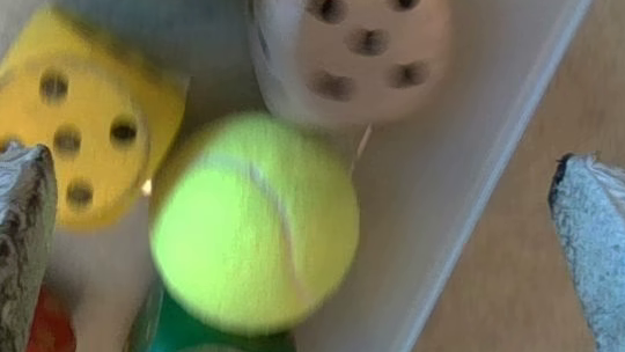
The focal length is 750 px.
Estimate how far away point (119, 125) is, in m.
0.212
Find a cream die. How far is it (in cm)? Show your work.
Pixel: (351, 31)
Edge pixels: (253, 41), (452, 23)
Span in pixels = √((452 - 253)² + (41 - 23)²) = 200 px
Physical span ≈ 5.9 cm
Distance = focal length × physical span / span in pixels = 750 × 5.9 / 200 = 22.1 cm
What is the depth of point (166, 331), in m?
0.238
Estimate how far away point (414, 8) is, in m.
0.213
